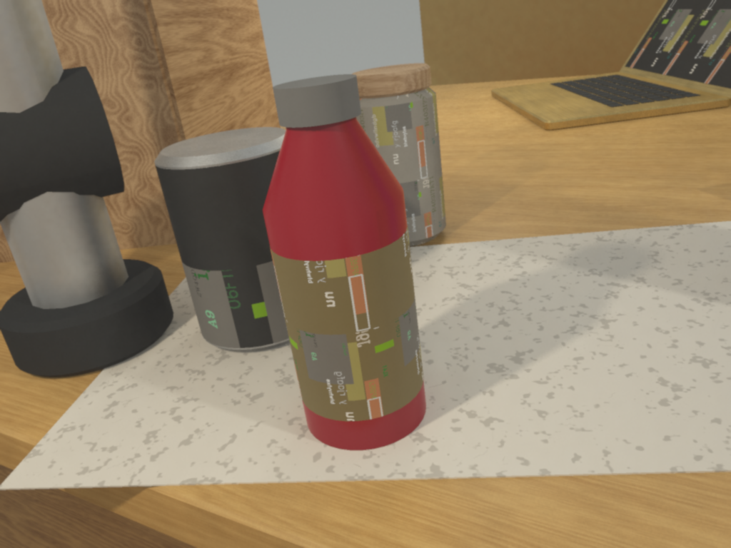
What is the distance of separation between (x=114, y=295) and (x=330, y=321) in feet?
0.570

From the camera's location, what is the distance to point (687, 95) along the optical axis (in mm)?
755

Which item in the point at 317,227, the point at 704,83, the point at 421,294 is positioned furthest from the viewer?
the point at 704,83

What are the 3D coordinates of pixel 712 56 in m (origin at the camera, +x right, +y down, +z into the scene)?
(0.458, -0.287, 0.787)

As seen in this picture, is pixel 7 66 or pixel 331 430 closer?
pixel 331 430

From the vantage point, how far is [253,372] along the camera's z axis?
0.310 m

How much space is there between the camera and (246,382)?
302 millimetres

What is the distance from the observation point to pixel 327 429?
0.246 metres

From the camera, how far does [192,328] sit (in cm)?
36.5

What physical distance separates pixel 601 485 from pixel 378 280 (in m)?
0.108

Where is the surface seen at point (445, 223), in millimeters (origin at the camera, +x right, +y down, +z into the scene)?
(60, -38, 451)

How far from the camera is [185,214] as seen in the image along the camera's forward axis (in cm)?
29.9

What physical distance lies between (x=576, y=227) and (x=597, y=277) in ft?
0.288

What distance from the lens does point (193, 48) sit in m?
0.531

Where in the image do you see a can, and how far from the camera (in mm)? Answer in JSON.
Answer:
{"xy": [226, 233], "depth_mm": 297}

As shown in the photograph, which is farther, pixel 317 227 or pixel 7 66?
pixel 7 66

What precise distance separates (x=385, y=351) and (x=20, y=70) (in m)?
0.221

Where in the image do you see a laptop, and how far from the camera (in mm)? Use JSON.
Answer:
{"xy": [649, 78], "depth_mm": 915}

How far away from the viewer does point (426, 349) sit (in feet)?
1.014
